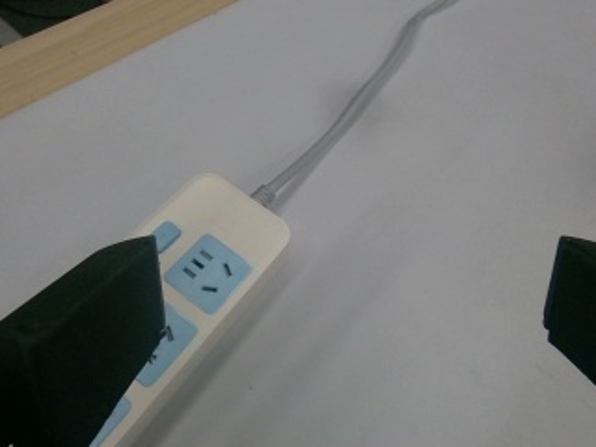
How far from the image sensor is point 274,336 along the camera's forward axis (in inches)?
9.12

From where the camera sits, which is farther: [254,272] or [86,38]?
[86,38]

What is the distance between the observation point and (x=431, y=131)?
1.041 ft

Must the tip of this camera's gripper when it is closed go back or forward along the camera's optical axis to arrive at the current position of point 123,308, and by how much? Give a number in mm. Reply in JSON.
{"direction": "back", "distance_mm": 38}

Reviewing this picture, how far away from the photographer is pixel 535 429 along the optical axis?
0.22 meters

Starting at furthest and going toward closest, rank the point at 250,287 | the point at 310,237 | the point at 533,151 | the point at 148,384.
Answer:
the point at 533,151
the point at 310,237
the point at 250,287
the point at 148,384

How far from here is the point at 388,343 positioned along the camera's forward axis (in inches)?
9.24

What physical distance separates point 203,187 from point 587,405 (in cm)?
25.8

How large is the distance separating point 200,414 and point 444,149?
0.25 metres

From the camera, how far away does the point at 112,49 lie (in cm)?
35.6

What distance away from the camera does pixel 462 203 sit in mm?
287

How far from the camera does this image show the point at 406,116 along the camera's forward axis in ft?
1.06

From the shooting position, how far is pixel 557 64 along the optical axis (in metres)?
0.37

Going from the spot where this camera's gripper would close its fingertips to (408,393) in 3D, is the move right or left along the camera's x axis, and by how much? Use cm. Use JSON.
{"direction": "right", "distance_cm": 4.7}

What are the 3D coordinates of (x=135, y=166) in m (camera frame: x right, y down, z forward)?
(-0.109, -0.038, 0.277)

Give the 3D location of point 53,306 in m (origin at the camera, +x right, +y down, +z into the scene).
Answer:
(-0.037, 0.013, 0.063)

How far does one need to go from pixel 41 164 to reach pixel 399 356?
10.16 inches

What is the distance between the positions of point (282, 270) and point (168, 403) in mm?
94

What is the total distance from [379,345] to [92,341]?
19.3 cm

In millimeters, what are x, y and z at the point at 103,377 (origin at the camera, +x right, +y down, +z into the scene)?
(-33, 26, 69)

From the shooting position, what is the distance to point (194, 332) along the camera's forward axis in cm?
19.8

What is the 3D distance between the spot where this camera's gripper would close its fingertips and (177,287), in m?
0.12

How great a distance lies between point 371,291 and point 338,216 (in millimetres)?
55

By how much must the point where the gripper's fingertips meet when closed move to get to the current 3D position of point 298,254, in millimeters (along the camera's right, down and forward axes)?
(-14, 12, 144)

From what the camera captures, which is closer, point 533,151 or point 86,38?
point 533,151

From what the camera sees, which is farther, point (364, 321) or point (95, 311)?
point (364, 321)

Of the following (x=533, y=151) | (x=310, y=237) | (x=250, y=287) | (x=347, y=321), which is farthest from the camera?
(x=533, y=151)
